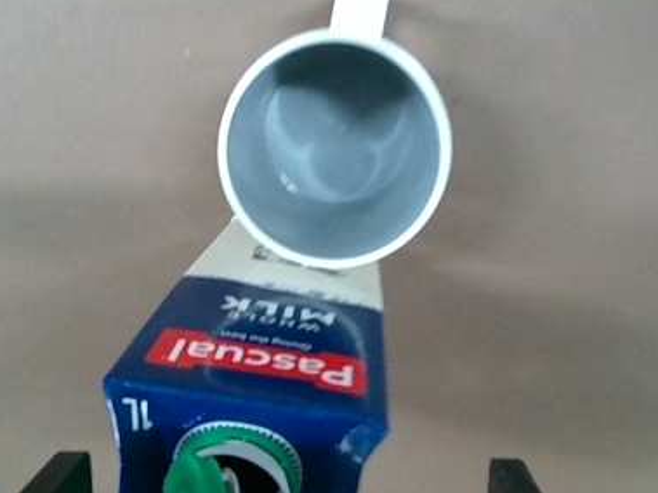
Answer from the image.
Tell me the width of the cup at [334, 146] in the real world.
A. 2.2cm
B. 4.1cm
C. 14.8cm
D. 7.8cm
D. 7.8cm
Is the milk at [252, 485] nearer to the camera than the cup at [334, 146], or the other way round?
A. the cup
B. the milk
B. the milk
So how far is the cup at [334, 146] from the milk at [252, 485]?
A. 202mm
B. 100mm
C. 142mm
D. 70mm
A. 202mm
